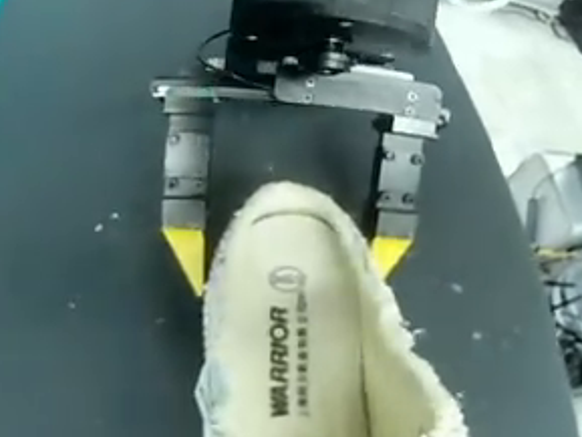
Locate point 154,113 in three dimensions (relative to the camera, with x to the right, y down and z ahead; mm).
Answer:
(-89, -71, 264)

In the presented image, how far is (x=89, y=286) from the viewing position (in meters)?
0.214

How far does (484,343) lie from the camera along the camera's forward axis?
232 mm

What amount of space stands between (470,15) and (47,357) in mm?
1928

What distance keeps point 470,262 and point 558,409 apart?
12.0 cm

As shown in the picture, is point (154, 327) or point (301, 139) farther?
point (301, 139)

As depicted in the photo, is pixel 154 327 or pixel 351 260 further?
pixel 154 327

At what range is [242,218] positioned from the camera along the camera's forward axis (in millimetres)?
198

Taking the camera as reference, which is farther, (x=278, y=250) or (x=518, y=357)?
(x=518, y=357)

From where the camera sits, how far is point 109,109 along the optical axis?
26.2 centimetres

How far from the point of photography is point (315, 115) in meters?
0.280

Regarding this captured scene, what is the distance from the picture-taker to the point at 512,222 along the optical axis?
273 mm

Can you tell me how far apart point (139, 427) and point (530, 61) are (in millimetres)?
1936

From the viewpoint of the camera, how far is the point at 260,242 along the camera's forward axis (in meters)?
0.194

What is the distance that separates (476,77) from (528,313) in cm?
141.7

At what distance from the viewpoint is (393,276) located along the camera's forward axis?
24.1cm

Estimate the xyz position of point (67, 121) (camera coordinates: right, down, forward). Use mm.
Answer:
(-150, -71, 255)
